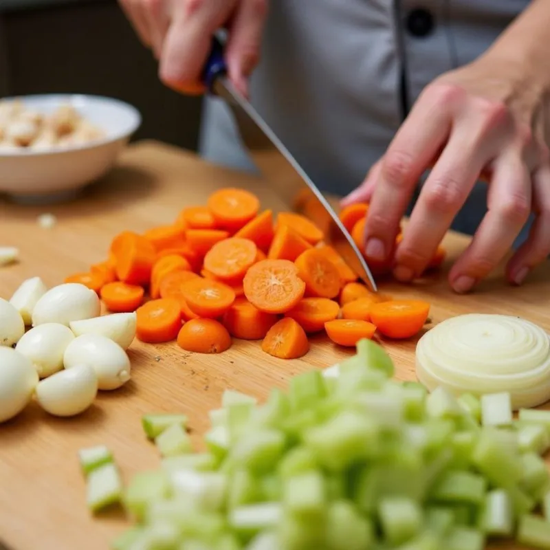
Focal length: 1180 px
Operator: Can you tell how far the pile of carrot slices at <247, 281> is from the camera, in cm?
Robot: The depth is 54.6 cm.
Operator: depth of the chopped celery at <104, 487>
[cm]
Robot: 44.1 cm.
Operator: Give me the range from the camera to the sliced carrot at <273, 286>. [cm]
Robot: About 54.3 cm.
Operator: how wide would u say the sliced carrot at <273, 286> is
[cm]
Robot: Around 2.9 cm across.
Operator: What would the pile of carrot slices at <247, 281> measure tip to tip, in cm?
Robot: Estimated 17.1 cm.
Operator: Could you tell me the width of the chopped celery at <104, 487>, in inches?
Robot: Probably around 0.5 in.
